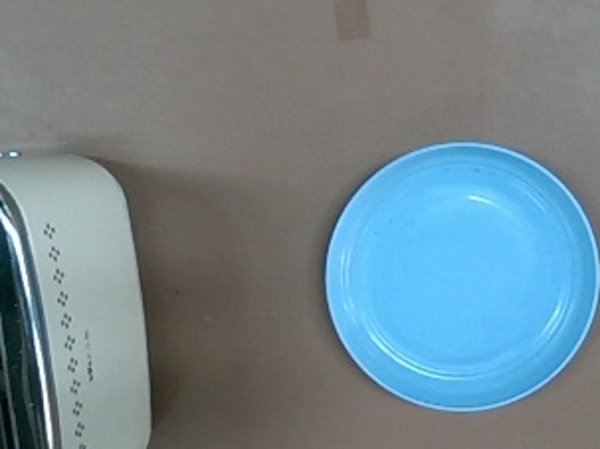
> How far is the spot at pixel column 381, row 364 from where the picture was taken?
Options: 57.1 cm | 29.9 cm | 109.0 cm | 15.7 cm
57.1 cm
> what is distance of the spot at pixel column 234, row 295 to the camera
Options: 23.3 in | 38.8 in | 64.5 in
23.3 in
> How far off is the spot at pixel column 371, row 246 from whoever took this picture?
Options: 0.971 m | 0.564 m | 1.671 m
0.564 m
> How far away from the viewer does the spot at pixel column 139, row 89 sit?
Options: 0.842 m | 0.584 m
0.584 m
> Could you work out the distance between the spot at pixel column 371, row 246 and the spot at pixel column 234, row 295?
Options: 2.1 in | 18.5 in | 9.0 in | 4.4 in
4.4 in
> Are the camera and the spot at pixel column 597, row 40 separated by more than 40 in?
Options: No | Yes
No
